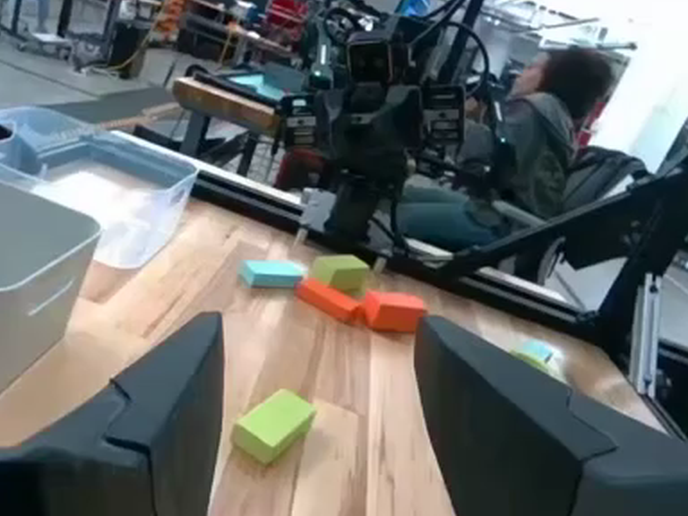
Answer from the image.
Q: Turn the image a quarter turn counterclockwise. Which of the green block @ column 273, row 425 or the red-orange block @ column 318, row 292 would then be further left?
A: the red-orange block
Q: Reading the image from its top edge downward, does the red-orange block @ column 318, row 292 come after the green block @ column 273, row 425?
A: no
